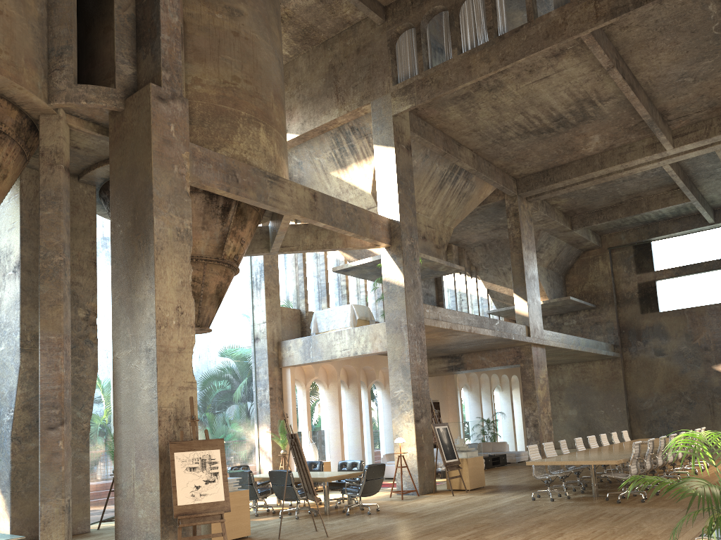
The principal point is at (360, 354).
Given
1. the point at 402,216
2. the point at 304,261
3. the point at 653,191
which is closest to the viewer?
the point at 402,216

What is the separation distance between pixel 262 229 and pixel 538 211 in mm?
11869

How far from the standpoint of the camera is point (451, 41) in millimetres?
13631

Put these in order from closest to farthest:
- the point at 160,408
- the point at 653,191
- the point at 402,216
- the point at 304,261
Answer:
the point at 160,408
the point at 402,216
the point at 304,261
the point at 653,191

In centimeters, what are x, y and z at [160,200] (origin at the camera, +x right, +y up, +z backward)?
(-272, 209, -845)

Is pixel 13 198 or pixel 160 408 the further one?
pixel 13 198

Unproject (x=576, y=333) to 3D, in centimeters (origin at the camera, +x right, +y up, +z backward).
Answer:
(979, 91, -2808)

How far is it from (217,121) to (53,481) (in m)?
6.56

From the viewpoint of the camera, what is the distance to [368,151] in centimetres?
1610

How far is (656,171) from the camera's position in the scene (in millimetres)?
20471

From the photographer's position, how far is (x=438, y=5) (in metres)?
13.9

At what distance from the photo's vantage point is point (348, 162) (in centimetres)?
1657

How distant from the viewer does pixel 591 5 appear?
11719 millimetres

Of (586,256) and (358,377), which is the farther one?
(586,256)

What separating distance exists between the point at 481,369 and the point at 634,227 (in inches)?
438

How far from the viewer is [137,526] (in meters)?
8.17

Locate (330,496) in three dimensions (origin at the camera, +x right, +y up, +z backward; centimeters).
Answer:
(-69, -333, -1437)

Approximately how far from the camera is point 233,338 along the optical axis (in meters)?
60.3

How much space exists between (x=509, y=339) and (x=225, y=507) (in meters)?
12.3

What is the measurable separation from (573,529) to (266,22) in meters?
10.7

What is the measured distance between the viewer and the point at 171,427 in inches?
321

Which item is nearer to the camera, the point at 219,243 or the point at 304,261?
the point at 219,243

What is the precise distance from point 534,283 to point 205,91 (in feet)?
43.0
